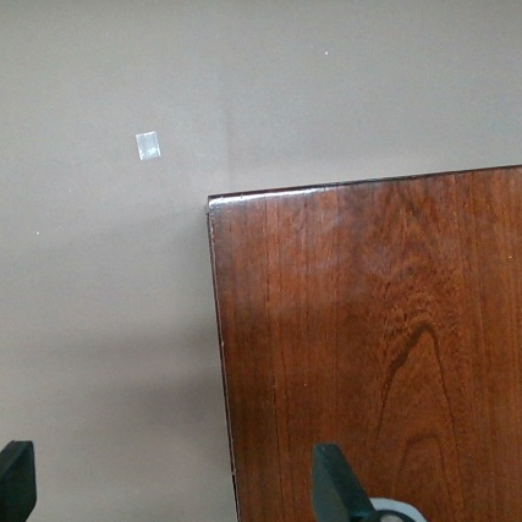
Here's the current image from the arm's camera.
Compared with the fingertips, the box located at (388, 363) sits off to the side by 0.160 meters to the right.
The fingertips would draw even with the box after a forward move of 0.203 meters.
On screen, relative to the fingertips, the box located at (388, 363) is higher.
